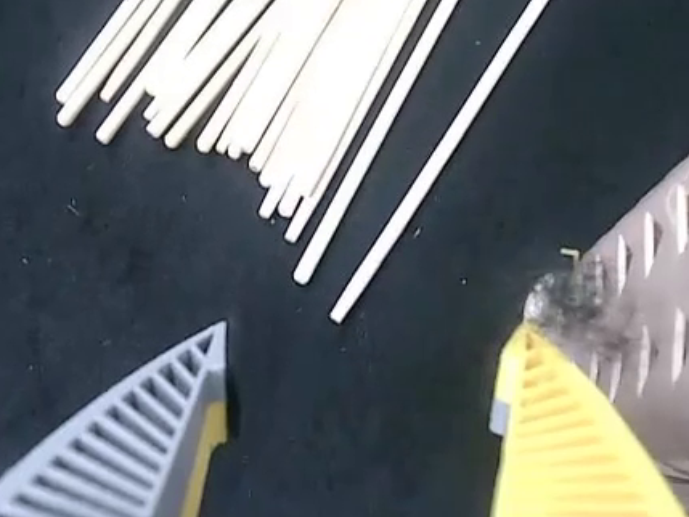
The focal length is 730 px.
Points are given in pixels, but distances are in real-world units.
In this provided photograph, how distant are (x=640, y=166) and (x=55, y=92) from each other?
0.224m

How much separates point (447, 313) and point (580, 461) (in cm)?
15.6

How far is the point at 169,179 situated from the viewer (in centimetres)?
26.9

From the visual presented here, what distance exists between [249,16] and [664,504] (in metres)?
0.242

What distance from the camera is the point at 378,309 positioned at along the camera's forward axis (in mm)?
261

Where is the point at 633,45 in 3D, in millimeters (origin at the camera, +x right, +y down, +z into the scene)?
(112, -83, 296)

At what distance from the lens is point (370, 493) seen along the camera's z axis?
0.244 m

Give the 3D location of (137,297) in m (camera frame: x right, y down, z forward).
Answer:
(-0.074, 0.014, 0.256)

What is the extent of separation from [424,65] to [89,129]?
133 millimetres

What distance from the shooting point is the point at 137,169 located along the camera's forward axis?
10.60 inches

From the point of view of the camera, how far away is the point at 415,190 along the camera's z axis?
27.2cm

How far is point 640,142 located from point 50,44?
0.231m

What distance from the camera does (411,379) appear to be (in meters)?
0.255

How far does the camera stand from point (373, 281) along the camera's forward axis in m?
0.263

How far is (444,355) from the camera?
25.8 cm

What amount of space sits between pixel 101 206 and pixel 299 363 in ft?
0.307

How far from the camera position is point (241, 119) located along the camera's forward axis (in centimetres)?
27.5

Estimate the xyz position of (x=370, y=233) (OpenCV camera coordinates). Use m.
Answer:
(0.009, -0.009, 0.268)
